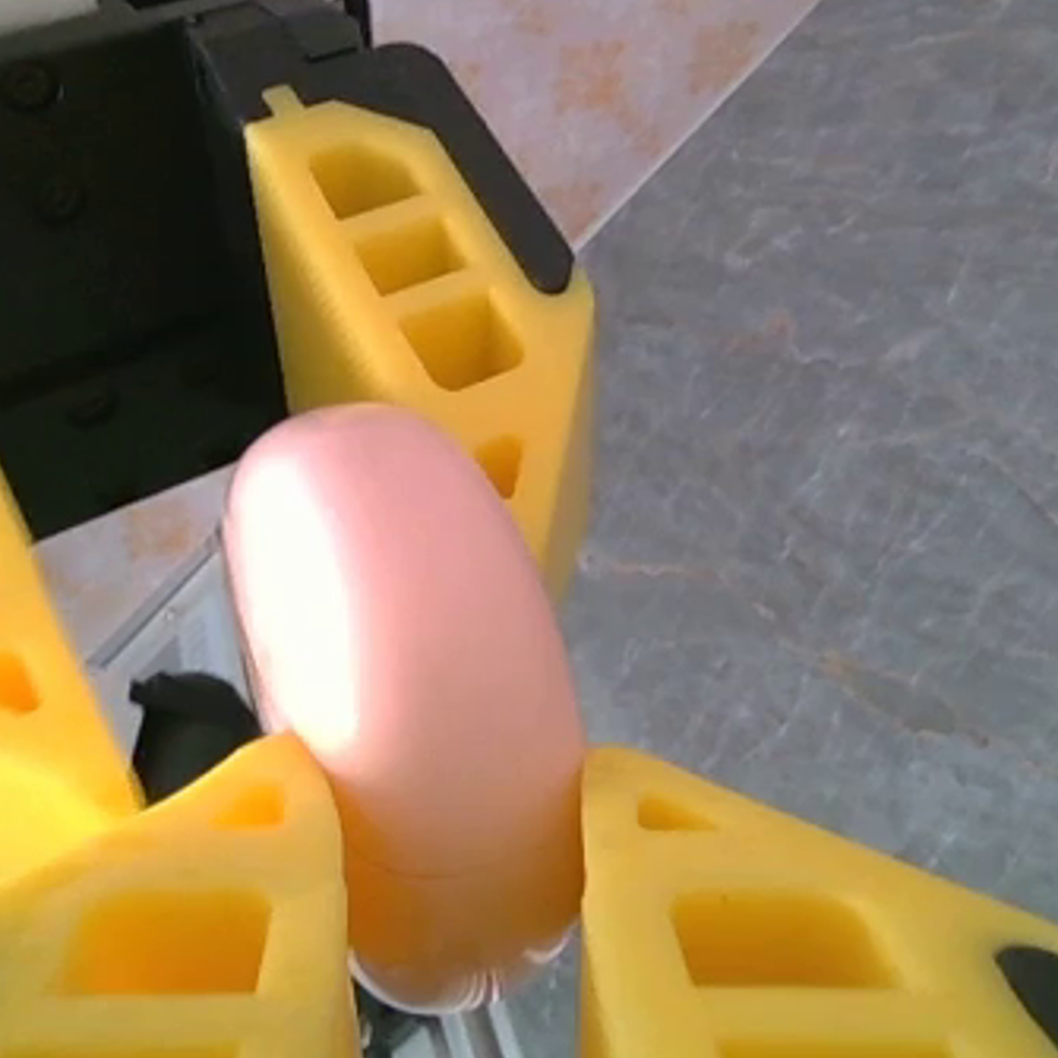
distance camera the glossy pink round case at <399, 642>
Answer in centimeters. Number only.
8.4
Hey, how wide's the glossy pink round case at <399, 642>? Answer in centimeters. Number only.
1.9
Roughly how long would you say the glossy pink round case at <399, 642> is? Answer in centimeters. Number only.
4.4
